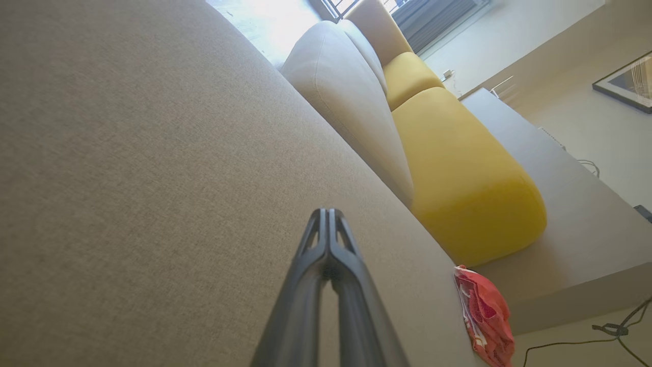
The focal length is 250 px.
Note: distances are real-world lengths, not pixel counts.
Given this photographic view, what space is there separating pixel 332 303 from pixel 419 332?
180 millimetres

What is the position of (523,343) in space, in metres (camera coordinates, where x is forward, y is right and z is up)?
(0.904, 0.746, -0.563)

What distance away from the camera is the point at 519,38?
6.043ft

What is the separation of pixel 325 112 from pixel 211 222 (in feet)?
1.77

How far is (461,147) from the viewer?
1004 mm

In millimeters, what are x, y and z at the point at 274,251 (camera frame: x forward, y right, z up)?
(212, -44, -48)

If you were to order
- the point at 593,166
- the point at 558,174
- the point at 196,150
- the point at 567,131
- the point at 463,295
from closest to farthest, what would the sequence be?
the point at 196,150, the point at 463,295, the point at 558,174, the point at 593,166, the point at 567,131

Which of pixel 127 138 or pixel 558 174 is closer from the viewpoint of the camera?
pixel 127 138

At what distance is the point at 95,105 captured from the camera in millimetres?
159

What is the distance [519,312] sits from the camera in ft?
2.72

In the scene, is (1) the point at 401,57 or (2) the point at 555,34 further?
(1) the point at 401,57

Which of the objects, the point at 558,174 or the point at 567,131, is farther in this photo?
the point at 567,131

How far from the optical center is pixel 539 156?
1.08 m

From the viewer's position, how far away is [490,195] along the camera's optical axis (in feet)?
2.60

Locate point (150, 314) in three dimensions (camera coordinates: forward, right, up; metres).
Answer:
(0.135, -0.098, -0.067)

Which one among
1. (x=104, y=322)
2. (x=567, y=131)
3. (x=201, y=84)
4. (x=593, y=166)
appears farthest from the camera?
(x=567, y=131)

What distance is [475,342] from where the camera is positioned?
0.46 metres

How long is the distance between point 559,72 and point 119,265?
2.51 metres

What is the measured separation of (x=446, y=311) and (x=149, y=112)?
20.05 inches

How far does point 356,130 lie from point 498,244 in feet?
2.15

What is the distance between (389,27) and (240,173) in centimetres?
296.7

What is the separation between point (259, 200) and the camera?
224 millimetres

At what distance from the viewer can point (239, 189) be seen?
21.4 centimetres
